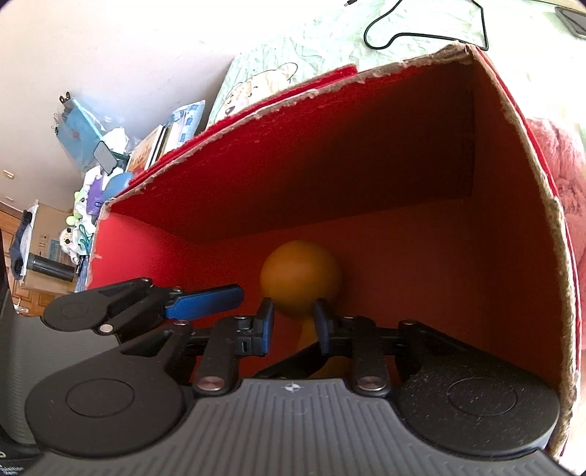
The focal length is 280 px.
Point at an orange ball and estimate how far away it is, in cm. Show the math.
Location: (301, 280)
Edge pixels: (290, 311), (312, 243)
Size in the image = √((312 - 290)² + (311 - 243)²) = 71 px
Actual size ≈ 4.1 cm
Distance = focal length × actual size / size in the image = 280 × 4.1 / 71 = 16.2 cm
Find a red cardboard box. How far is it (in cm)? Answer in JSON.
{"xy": [403, 154], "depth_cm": 14.0}
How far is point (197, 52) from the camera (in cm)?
45.9
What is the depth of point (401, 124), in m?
0.118
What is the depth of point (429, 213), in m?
0.187
